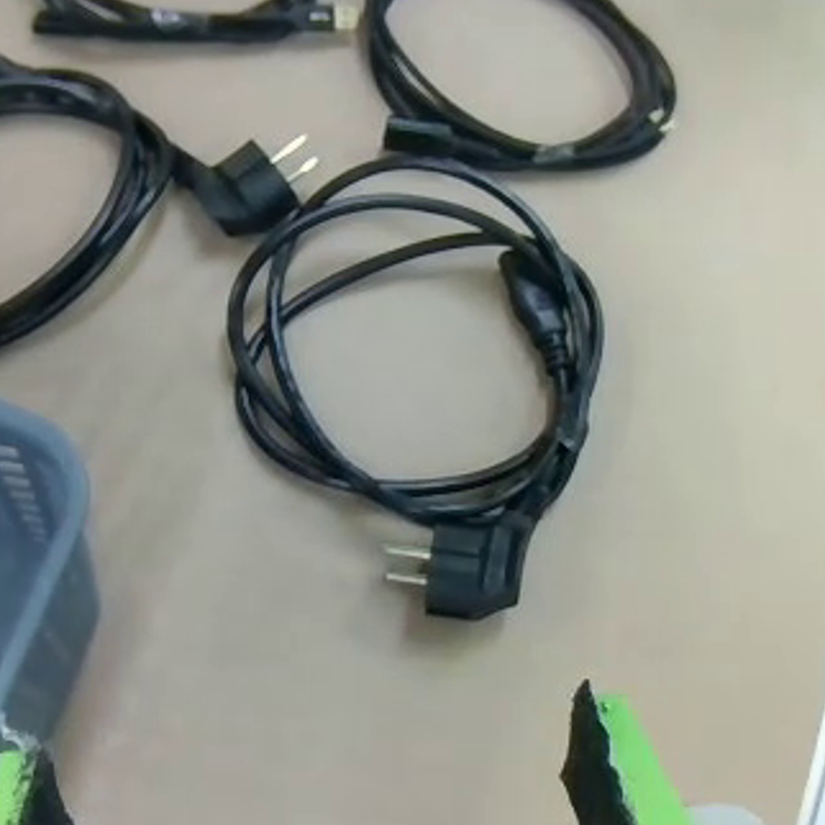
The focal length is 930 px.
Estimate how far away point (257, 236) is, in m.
0.41
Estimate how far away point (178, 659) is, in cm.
34.4
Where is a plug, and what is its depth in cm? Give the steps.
Location: (470, 575)
Opposite edges: (391, 582), (523, 561)
Span in the image = sqrt((523 - 391)^2 + (582 - 561)^2) = 134 px
Physical span: about 5.3 cm
Distance from the camera = focal length * physical span / span in the image = 930 * 5.3 / 134 = 36.8 cm
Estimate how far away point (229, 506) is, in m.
0.36
